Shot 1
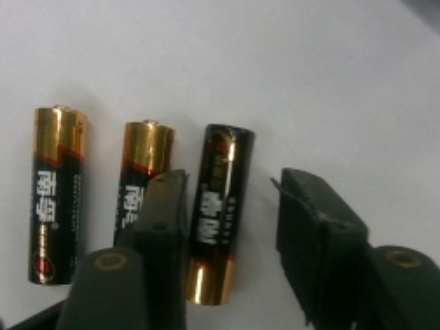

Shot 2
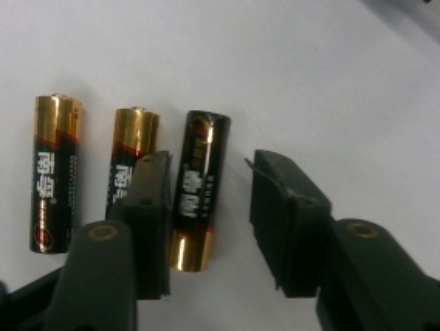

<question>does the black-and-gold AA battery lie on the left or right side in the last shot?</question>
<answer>left</answer>
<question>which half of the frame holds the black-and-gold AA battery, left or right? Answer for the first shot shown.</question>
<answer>left</answer>
